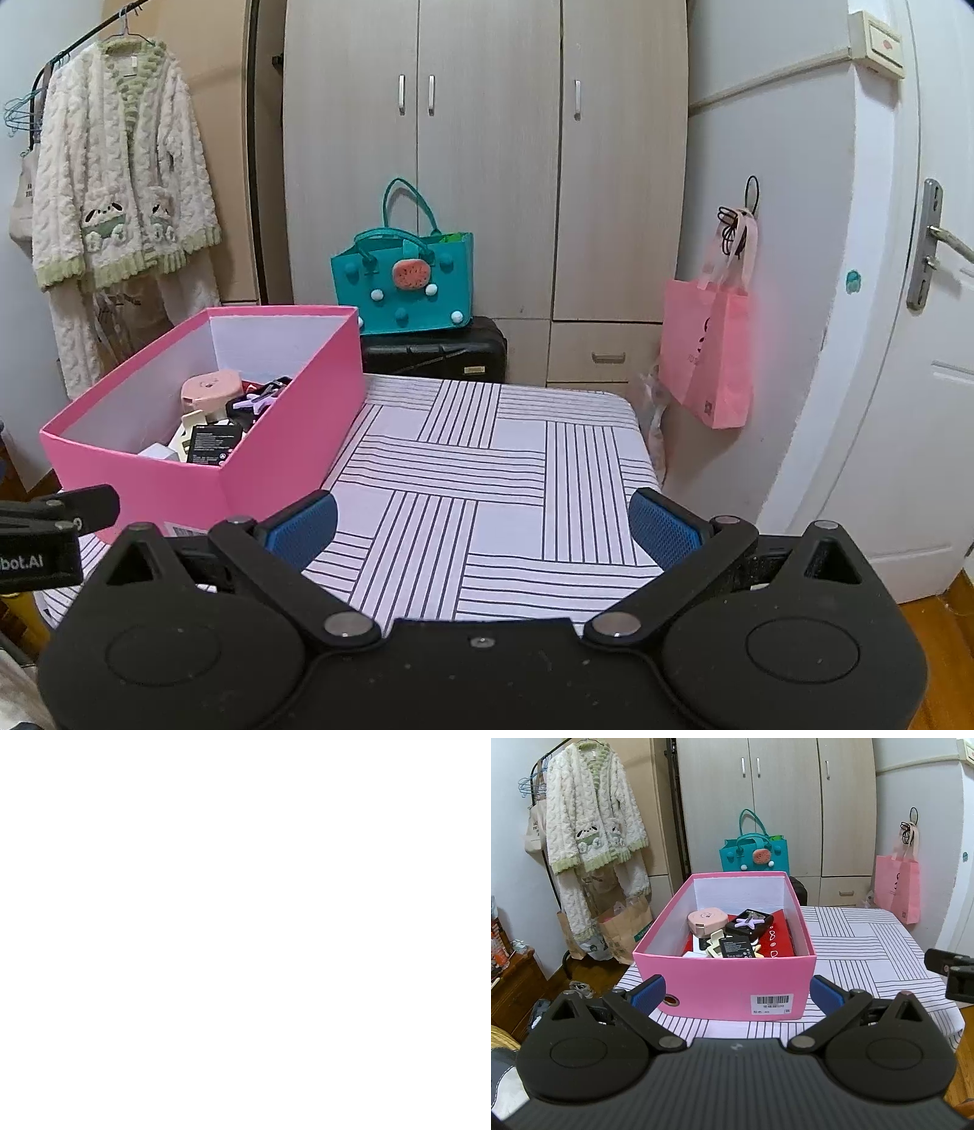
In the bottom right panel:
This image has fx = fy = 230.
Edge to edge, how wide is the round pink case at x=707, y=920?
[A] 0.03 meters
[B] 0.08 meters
[B] 0.08 meters
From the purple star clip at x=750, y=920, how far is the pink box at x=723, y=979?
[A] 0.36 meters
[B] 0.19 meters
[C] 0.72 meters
[B] 0.19 meters
